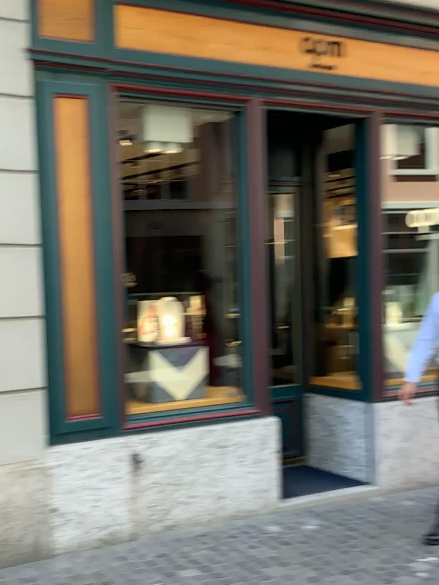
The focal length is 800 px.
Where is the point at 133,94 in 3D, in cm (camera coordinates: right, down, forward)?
(-52, -120, 489)

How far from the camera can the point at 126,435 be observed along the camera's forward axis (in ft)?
15.7

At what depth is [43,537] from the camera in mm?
4441

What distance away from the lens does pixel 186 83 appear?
4971 millimetres

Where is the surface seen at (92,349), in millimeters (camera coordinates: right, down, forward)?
(-742, 333, 4652)

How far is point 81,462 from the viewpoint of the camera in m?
4.60

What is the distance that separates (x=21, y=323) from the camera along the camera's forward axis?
4.41 m

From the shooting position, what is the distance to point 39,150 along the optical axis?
449 cm

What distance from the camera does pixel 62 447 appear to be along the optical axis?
4.54 m

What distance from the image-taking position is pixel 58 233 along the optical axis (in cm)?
455

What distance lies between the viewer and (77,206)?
15.1 feet
